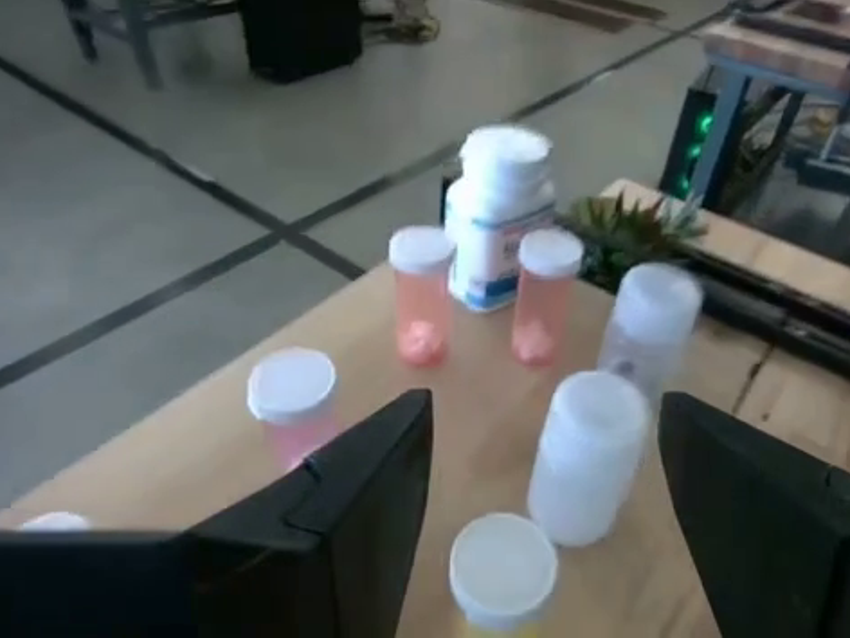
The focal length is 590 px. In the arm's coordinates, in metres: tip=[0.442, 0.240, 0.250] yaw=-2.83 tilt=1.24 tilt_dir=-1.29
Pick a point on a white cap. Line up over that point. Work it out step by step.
White cap: pixel (503, 565)
Where the gripper would land: (528, 567)
Offset right in the picture ≈ -0.007 m
Offset up in the picture ≈ 0.001 m
Picture right, in the arm's axes = (cos(yaw), sin(yaw)) = (cos(-2.83), sin(-2.83)) = (-0.952, -0.307)
Picture up, in the arm's axes = (-sin(yaw), cos(yaw)) = (0.307, -0.952)
Move = offset right · picture right + offset up · picture up = -0.007 · (-0.952, -0.307) + 0.001 · (0.307, -0.952) = (0.007, 0.001) m
Target = tip + move = (0.442, 0.240) + (0.007, 0.001) = (0.449, 0.241) m
Distance to move = √(0.007² + 0.001²) = 0.007 m
Lined up already (within 0.02 m)? 0.007 < 0.02, so yes
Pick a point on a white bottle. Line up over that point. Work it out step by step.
White bottle: pixel (503, 195)
Where the gripper would land: (528, 567)
Offset right in the picture ≈ -0.008 m
Offset up in the picture ≈ 0.175 m
Picture right, in the arm's axes = (cos(yaw), sin(yaw)) = (cos(-2.83), sin(-2.83)) = (-0.952, -0.307)
Picture up, in the arm's axes = (-sin(yaw), cos(yaw)) = (0.307, -0.952)
Move = offset right · picture right + offset up · picture up = -0.008 · (-0.952, -0.307) + 0.175 · (0.307, -0.952) = (0.061, -0.164) m
Target = tip + move = (0.442, 0.240) + (0.061, -0.164) = (0.503, 0.076) m
Distance to move = √(0.061² + (-0.164)²) = 0.175 m
Lined up already (within 0.02 m)? 0.175 ≥ 0.02, so no
